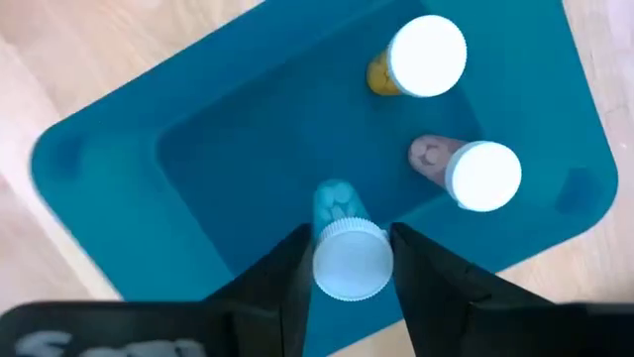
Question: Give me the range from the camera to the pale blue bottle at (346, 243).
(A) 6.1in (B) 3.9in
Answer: B

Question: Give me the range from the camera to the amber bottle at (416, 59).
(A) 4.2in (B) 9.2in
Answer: A

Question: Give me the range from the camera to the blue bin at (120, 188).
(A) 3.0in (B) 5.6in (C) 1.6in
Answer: B

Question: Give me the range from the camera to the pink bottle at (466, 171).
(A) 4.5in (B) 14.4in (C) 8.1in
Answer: A

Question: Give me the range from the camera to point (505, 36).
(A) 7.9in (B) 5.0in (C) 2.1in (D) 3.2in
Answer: B

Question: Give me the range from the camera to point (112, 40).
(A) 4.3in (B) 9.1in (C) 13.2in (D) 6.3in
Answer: D

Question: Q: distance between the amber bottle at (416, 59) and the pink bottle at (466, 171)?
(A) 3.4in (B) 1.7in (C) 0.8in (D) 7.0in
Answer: B

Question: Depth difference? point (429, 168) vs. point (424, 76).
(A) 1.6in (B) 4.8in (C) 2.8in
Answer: A

